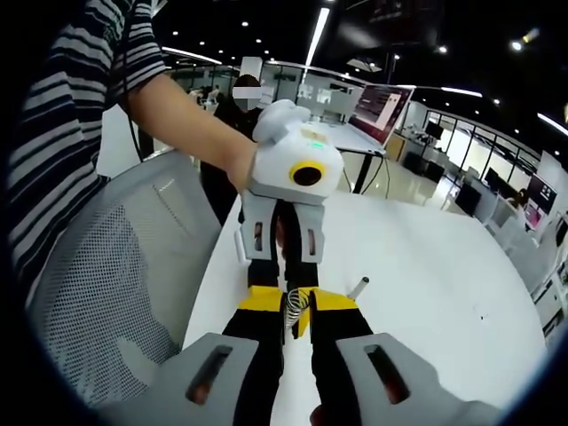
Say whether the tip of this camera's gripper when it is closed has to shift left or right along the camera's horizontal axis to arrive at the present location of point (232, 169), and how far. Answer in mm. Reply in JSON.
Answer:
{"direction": "left", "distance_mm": 75}

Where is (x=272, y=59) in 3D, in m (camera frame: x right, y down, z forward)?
(-0.552, -4.552, 4.292)

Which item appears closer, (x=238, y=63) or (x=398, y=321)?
(x=398, y=321)

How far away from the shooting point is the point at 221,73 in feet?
13.64

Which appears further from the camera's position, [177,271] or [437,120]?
[437,120]

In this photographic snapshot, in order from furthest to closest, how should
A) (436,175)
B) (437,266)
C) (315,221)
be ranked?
(436,175)
(437,266)
(315,221)

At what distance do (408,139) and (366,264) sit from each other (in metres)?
5.21

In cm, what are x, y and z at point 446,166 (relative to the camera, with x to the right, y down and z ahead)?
(438.9, -124.0, 385.2)

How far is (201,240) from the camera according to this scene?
0.30 m

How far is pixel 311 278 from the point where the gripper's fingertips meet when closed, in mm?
33

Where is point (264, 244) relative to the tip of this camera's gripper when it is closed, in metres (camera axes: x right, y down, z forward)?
(-0.027, -0.033, 0.028)

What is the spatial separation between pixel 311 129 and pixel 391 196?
3028 millimetres

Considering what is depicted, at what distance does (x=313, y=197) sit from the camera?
0.17 m

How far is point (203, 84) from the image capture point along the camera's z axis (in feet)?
13.79

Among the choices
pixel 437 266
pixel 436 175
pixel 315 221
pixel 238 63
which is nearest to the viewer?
pixel 315 221

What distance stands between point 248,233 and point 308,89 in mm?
5757

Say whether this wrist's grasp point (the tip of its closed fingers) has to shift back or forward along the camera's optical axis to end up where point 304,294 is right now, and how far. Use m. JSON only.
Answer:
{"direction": "forward", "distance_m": 0.021}

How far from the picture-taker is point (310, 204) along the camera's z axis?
18.5 cm

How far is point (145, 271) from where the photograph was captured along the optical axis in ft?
0.58

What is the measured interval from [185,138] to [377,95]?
0.71 m

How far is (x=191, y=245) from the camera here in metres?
0.27

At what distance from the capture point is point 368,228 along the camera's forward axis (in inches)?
17.14

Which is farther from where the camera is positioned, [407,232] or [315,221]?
[407,232]

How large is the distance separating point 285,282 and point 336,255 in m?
0.12

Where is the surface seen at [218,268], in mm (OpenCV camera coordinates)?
(-116, 93, 274)

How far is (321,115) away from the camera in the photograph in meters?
4.93

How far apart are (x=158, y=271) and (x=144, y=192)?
0.11m
